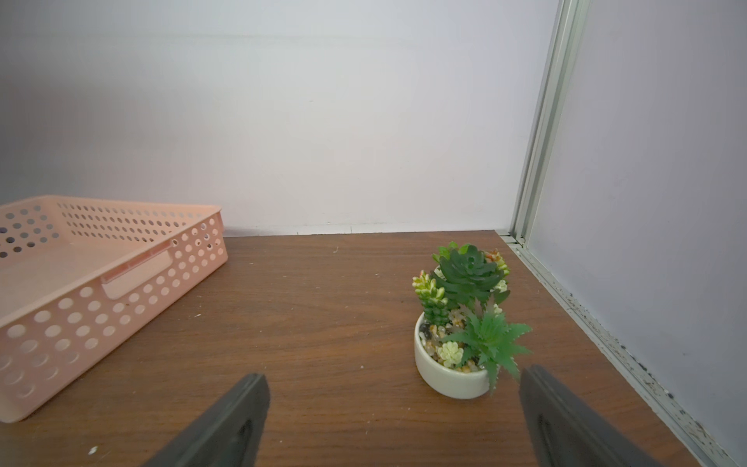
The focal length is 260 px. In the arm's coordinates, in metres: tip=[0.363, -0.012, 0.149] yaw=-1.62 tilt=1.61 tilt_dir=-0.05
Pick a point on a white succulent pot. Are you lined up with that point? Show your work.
White succulent pot: at (452, 376)
Going straight down, the gripper lands: below the image
Error right in the image ≈ 0.051 m
Error up in the image ≈ 0.085 m
Image right, in the arm's axes = (cos(yaw), sin(yaw)) = (cos(-1.62), sin(-1.62)) = (-0.049, -0.999)
Image up, in the arm's axes = (-sin(yaw), cos(yaw)) = (0.999, -0.049)
Move = error right × image right + error up × image up = 0.051 × (-0.049, -0.999) + 0.085 × (0.999, -0.049) = (0.082, -0.055) m
Goal = tip + move = (0.363, -0.012) + (0.082, -0.055) = (0.445, -0.067) m
Distance to move = √(0.082² + (-0.055)²) = 0.099 m
Lined up (within 0.02 m)? 0.099 ≥ 0.02, so no
